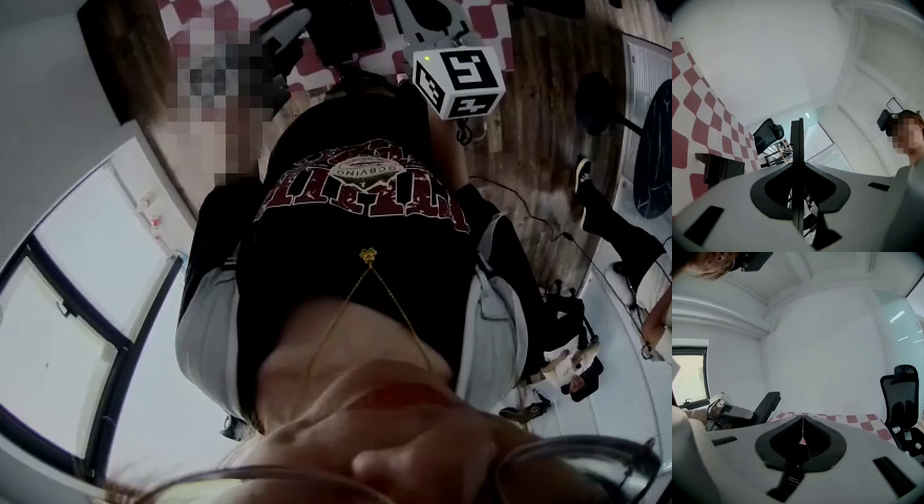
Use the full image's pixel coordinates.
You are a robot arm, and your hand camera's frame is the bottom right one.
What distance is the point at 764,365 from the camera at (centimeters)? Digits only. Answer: 148.4
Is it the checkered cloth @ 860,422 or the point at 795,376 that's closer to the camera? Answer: checkered cloth @ 860,422
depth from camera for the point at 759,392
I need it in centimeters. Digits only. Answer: 142.7
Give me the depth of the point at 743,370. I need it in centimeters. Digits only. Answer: 118.1
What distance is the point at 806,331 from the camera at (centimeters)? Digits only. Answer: 101.5
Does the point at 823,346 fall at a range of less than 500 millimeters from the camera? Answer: No.
